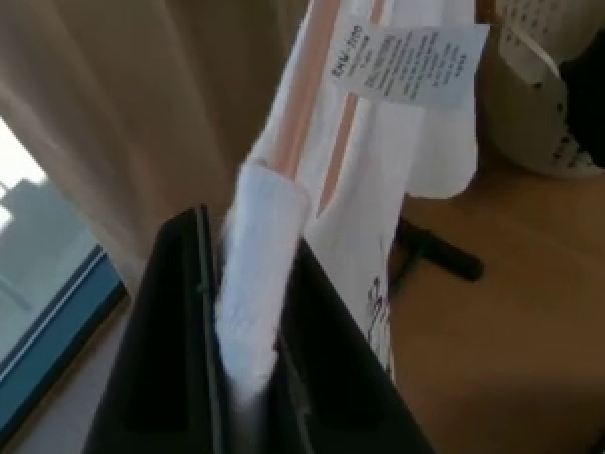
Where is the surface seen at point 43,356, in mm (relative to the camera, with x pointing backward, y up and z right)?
(-1308, -271, -543)

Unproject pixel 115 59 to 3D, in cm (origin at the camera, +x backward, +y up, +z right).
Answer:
(-74.4, 19.4, -21.6)

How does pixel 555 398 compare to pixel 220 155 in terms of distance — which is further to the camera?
pixel 555 398

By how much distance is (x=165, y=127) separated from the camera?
0.887 m

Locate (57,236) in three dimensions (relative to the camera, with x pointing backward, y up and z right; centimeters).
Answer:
(-129.2, -1.6, -50.2)

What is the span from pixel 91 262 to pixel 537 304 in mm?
900

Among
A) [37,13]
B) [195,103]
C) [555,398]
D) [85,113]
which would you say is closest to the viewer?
[37,13]

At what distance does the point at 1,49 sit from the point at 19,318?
880mm

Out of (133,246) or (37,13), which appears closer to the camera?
(37,13)

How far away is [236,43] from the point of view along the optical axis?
0.994 meters

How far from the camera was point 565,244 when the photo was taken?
1380 mm

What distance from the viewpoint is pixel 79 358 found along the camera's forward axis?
53.50 inches

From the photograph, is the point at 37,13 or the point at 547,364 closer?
the point at 37,13

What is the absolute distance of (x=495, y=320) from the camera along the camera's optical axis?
1.322m

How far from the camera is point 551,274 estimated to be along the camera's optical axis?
1355 millimetres

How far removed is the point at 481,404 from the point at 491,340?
4.85 inches

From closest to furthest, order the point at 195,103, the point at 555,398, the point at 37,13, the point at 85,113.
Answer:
the point at 37,13 → the point at 85,113 → the point at 195,103 → the point at 555,398

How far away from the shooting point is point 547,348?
1.293 meters

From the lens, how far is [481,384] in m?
1.270

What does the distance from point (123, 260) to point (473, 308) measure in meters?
0.689

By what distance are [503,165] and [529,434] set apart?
54.4 cm

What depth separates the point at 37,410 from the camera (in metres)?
1.311

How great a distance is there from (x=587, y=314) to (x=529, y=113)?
38.4 cm
